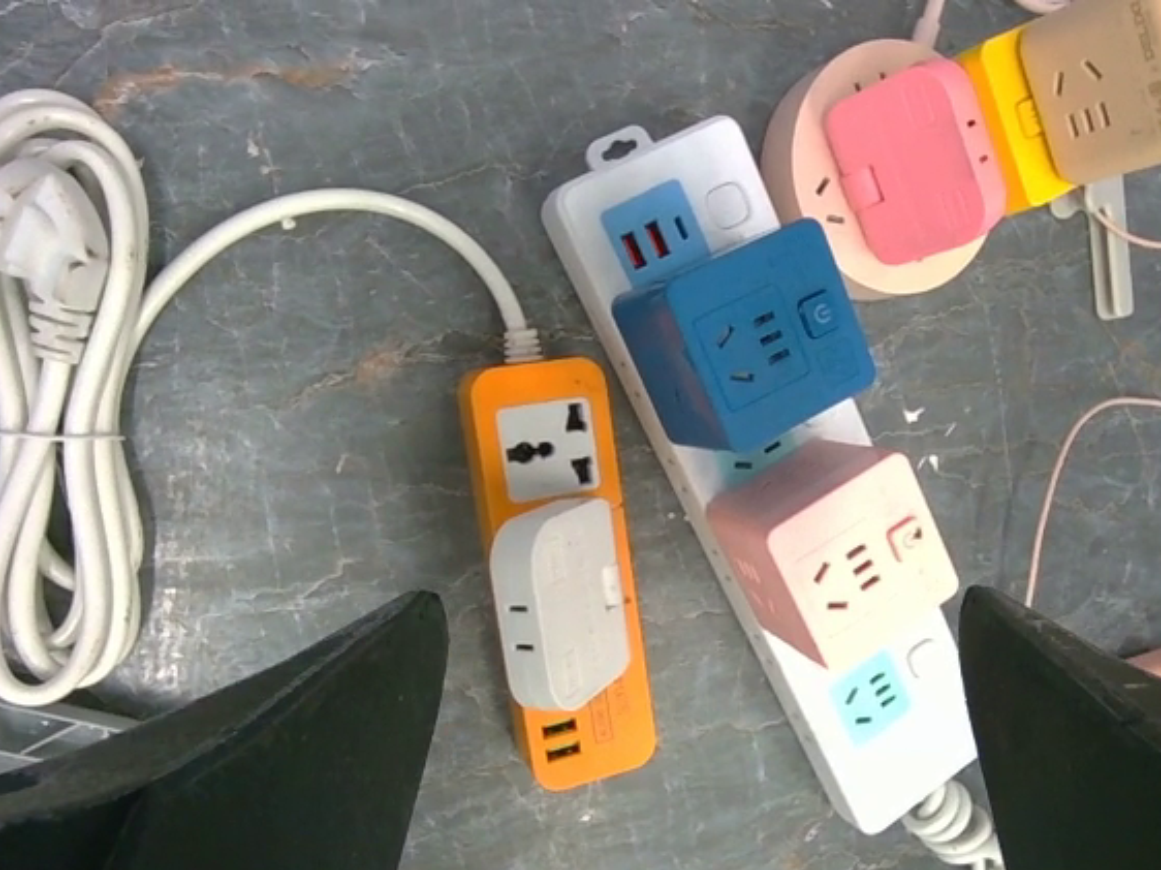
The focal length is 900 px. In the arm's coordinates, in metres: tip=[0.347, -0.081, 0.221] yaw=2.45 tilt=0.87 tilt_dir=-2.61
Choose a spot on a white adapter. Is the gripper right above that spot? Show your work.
White adapter: at (552, 552)
Spot straight below the gripper: (532, 523)
Gap right in the picture ≈ 0.005 m
Gap up in the picture ≈ -0.010 m
Picture right, in the arm's axes = (cos(yaw), sin(yaw)) = (cos(2.45), sin(2.45)) = (-0.770, 0.638)
Picture up, in the arm's axes = (-sin(yaw), cos(yaw)) = (-0.638, -0.770)
Move = gap right * picture right + gap up * picture up = 0.005 * (-0.770, 0.638) + (-0.010) * (-0.638, -0.770) = (0.003, 0.011) m
Goal = tip + move = (0.347, -0.081) + (0.003, 0.011) = (0.350, -0.070) m
Distance to move = sqrt(0.003^2 + 0.011^2) = 0.011 m
Lined up (within 0.02 m)? 0.011 < 0.02, so yes
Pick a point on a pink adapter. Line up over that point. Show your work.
Pink adapter: at (827, 532)
Spot straight below the gripper: (532, 523)
Gap right in the picture ≈ 0.094 m
Gap up in the picture ≈ -0.005 m
Picture right, in the arm's axes = (cos(yaw), sin(yaw)) = (cos(2.45), sin(2.45)) = (-0.770, 0.638)
Picture up, in the arm's axes = (-sin(yaw), cos(yaw)) = (-0.638, -0.770)
Move = gap right * picture right + gap up * picture up = 0.094 * (-0.770, 0.638) + (-0.005) * (-0.638, -0.770) = (-0.069, 0.064) m
Goal = tip + move = (0.347, -0.081) + (-0.069, 0.064) = (0.278, -0.017) m
Distance to move = sqrt((-0.069)^2 + 0.064^2) = 0.094 m
Lined up already (within 0.02 m)? 0.094 >= 0.02, so no
